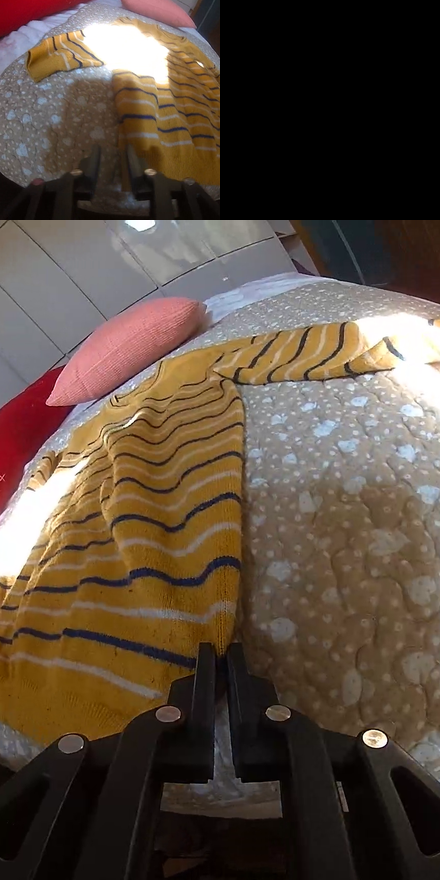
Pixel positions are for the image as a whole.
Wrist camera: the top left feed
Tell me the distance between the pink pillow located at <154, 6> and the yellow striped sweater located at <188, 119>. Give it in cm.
Roughly 58.5 cm.
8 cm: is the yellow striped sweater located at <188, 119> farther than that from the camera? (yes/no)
yes
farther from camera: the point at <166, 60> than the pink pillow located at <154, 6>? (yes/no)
no
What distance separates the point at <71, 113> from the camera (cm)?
15.1 cm or so.
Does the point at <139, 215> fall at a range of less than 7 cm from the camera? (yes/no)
no
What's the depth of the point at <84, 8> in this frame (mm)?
I'd estimate 412 mm.
